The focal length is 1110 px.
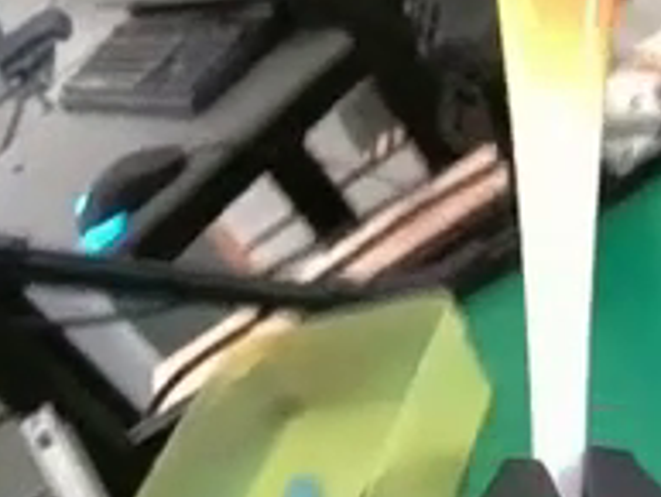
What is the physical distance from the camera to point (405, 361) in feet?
2.196

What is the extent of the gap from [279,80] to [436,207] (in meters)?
0.311

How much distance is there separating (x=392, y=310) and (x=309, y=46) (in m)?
0.538

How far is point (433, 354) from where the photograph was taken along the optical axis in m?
0.599

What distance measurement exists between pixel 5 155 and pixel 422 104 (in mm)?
634

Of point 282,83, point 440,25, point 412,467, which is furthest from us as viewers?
point 282,83

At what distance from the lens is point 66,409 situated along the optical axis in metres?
0.737

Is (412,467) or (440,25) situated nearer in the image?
(412,467)

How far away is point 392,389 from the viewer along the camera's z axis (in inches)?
27.20

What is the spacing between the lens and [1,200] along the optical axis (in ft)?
4.434

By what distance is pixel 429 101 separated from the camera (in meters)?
1.145

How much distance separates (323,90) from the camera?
107.9 cm

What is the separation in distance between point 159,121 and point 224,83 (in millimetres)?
102

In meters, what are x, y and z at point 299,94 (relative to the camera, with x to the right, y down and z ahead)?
(-0.026, -0.144, 1.067)

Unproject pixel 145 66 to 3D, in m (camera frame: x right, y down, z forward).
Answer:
(-0.208, -0.206, 1.310)

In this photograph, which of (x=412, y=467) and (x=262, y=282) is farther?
(x=262, y=282)

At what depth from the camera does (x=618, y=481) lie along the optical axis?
96 mm
